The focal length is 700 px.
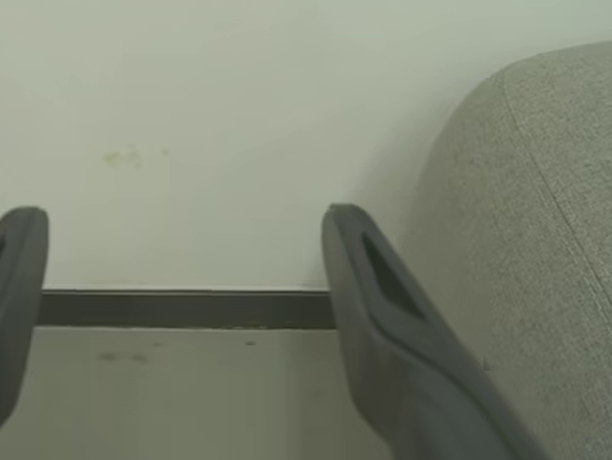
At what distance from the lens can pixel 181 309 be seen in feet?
2.246

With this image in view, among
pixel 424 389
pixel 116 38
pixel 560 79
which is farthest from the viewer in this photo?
pixel 116 38

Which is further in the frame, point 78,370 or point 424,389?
point 78,370

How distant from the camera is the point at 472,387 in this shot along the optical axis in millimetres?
81

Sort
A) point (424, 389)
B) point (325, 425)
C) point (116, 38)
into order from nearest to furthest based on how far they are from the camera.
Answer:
point (424, 389)
point (116, 38)
point (325, 425)

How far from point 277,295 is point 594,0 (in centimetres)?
36.2

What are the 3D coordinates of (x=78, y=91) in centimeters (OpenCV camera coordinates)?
(-18.3, -11.2, 53.5)

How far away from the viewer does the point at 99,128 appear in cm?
55.6

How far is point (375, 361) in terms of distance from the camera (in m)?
0.089

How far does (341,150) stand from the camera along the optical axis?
0.570 metres

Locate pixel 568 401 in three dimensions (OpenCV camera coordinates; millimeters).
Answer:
(100, 65, 280)

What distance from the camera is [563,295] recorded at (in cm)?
30.5

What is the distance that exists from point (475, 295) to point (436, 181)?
0.361ft

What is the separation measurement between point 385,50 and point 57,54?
25.1cm

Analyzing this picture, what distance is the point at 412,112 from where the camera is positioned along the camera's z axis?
0.547m

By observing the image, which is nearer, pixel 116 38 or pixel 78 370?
pixel 116 38

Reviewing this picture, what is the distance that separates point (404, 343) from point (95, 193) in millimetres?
553

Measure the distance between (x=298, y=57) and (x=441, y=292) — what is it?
0.211 m

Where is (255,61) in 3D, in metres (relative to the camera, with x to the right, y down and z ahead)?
(-0.039, -0.128, 0.520)

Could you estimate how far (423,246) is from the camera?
475 millimetres

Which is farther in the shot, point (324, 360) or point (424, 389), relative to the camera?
point (324, 360)

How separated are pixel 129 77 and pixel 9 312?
1.542ft

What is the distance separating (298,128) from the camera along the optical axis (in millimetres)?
556
